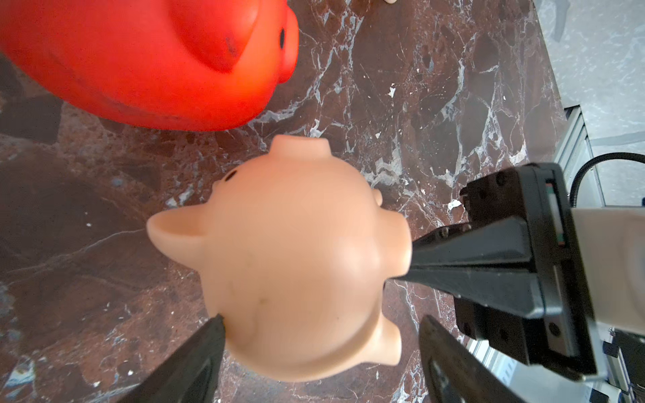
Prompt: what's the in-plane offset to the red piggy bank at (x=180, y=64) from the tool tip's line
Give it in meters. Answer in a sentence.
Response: Shift 0.050 m left and 0.092 m up.

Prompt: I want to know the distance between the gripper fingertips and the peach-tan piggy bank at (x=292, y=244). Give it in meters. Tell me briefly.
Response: Looks like 0.038 m.

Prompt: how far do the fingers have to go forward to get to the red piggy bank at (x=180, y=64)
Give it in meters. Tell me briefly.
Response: Still 0.029 m.

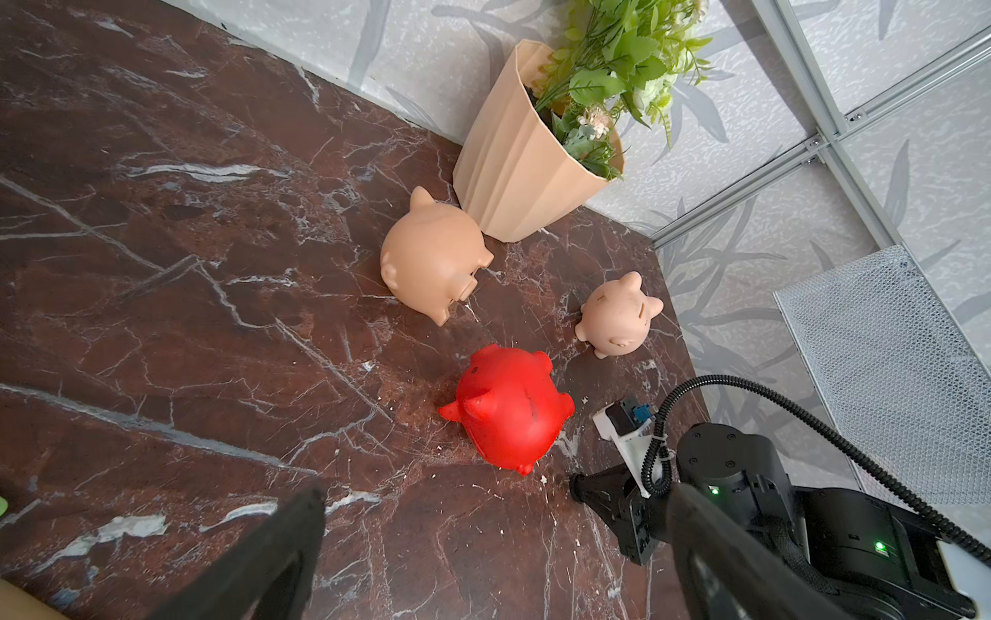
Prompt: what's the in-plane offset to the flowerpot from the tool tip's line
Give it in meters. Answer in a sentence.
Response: Shift 0.035 m right and 0.022 m up.

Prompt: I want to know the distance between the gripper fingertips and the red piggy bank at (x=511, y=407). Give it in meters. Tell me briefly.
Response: Looks like 0.229 m.

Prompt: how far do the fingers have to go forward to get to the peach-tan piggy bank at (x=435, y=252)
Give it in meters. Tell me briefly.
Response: Still 0.262 m.

